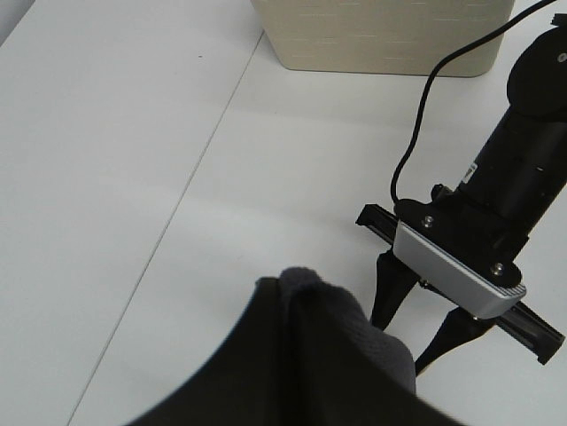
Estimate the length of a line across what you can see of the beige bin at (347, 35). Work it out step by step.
Actual size ≈ 27.6 cm
Edge pixels: (268, 37), (478, 37)
Size in the image = 478 - 268 = 210 px
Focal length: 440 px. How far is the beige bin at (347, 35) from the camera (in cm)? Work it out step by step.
Distance = focal length × actual size / size in the image = 440 × 27.6 / 210 = 57.8 cm
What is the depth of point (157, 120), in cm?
72.4
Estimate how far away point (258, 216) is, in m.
0.591
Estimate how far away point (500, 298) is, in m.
0.276
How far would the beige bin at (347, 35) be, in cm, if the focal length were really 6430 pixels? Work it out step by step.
Distance = focal length × actual size / size in the image = 6430 × 27.6 / 210 = 845.1 cm
